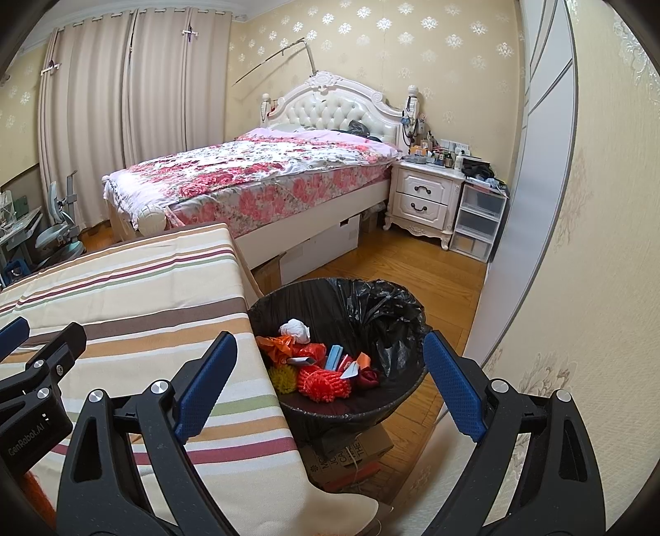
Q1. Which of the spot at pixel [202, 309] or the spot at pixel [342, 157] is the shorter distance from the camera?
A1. The spot at pixel [202, 309].

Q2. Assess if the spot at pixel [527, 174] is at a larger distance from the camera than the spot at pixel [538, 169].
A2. Yes.

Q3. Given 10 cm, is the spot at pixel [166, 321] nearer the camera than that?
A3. No.

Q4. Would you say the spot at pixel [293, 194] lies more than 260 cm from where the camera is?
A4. No.

